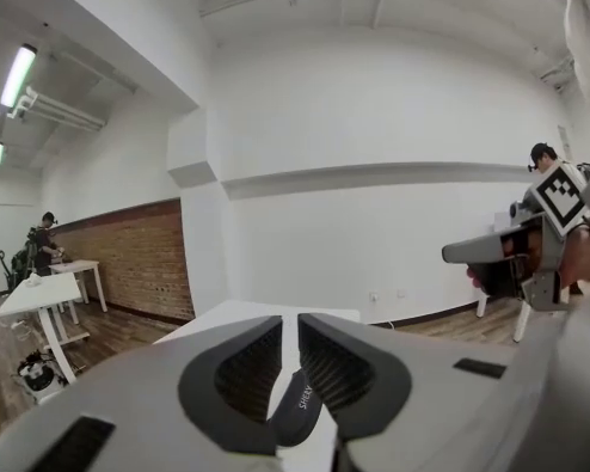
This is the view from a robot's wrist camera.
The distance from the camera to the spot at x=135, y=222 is 1.62 m.
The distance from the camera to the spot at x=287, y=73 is 1.23 m.
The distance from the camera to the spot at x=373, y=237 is 1.47 m.
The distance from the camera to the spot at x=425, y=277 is 1.47 m.
